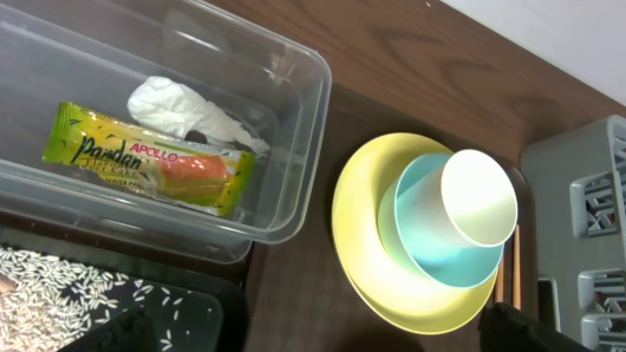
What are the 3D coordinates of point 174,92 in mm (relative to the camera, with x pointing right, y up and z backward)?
(-101, 60, -280)

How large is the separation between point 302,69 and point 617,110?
575 mm

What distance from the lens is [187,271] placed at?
271mm

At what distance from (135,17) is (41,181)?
0.140 meters

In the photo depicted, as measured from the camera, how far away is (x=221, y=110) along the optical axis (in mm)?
301

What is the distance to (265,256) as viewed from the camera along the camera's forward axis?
0.302 meters

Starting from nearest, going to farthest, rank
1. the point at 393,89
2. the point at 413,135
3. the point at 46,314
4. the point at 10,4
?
the point at 46,314, the point at 10,4, the point at 413,135, the point at 393,89

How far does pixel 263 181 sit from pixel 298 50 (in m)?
0.102

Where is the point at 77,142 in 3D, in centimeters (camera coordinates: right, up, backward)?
(-15.8, 2.2, -25.7)

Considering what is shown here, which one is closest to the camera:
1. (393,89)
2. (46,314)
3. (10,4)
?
(46,314)

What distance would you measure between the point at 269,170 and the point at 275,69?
7.6 centimetres

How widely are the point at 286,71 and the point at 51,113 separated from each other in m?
0.174

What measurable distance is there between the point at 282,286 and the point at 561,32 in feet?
1.602

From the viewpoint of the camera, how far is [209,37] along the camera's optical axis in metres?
0.265

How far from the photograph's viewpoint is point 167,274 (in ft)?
0.885

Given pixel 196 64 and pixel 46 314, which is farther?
pixel 196 64

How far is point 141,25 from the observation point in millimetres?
271

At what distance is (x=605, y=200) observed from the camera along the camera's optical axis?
0.364m

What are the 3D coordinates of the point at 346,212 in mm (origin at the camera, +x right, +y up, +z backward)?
(30, -32, -340)

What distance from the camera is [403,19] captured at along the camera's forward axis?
0.459 m

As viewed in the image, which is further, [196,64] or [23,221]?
[196,64]

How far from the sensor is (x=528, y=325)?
76mm
